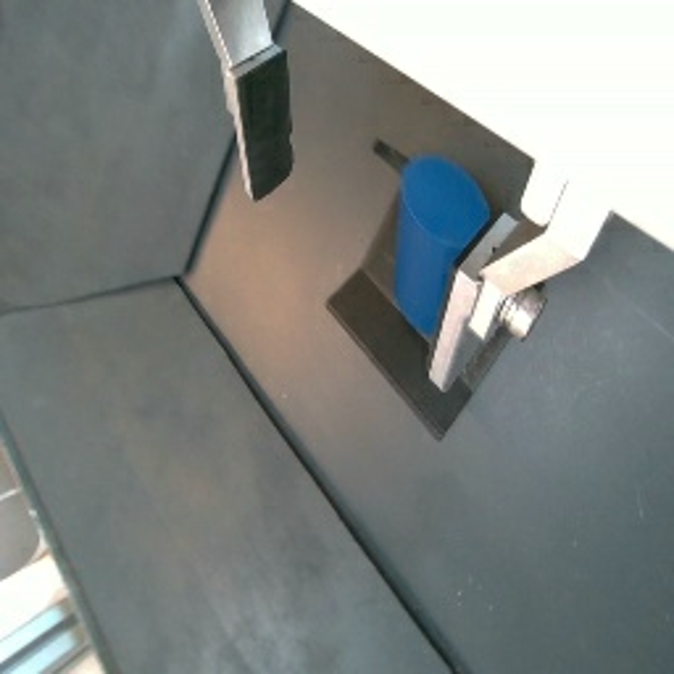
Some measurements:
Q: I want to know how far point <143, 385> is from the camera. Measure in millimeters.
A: 422 millimeters.
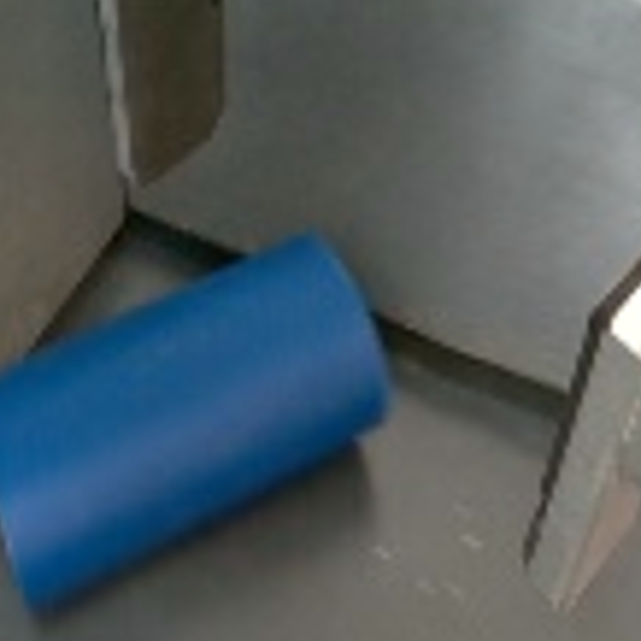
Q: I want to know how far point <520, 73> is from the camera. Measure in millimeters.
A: 270 millimeters.
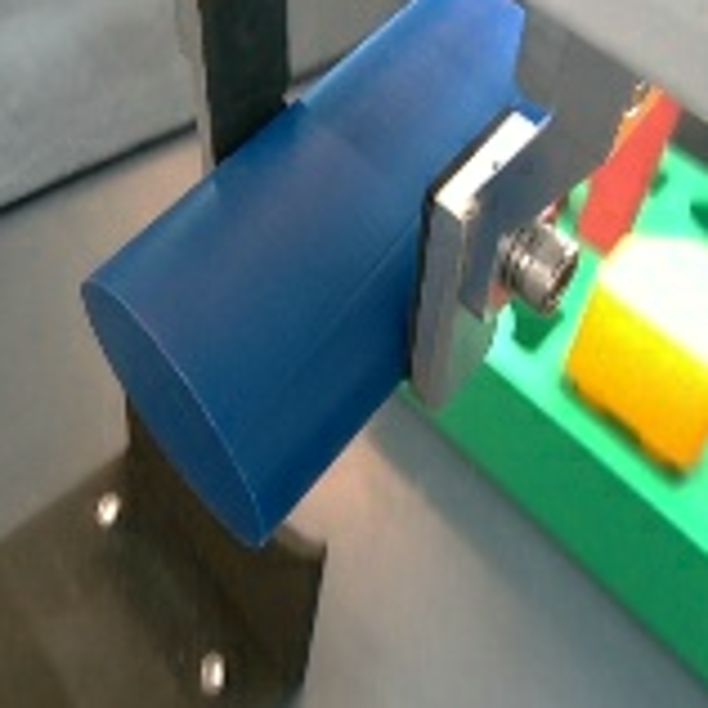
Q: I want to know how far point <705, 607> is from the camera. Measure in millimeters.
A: 304 millimeters.
